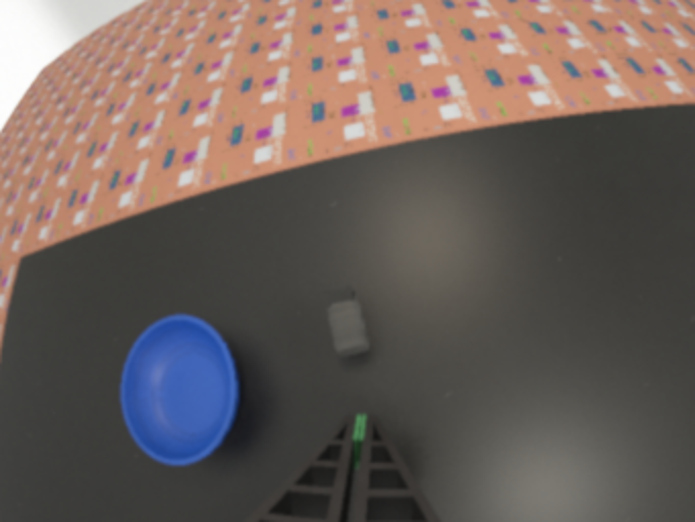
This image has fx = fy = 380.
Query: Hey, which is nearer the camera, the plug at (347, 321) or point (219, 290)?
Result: plug at (347, 321)
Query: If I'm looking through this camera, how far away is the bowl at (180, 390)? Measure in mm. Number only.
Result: 229
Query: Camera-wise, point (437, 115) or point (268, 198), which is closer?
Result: point (268, 198)
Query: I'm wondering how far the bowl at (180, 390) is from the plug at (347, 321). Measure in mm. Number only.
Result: 128
